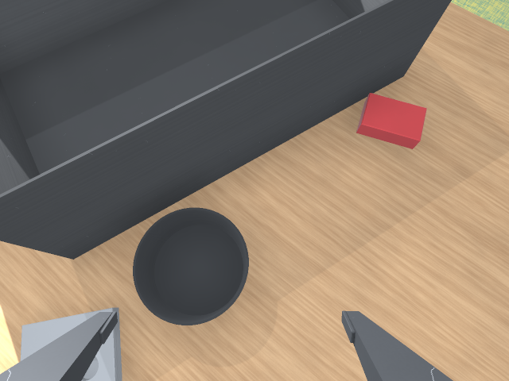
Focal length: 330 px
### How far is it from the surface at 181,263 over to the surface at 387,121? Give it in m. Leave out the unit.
0.216

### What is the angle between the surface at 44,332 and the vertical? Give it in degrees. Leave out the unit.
90

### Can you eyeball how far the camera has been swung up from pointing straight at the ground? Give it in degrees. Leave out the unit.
20

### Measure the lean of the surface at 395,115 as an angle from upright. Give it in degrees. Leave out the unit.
90

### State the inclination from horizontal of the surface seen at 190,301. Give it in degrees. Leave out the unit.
0

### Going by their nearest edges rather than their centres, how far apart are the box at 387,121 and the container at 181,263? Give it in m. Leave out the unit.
0.147

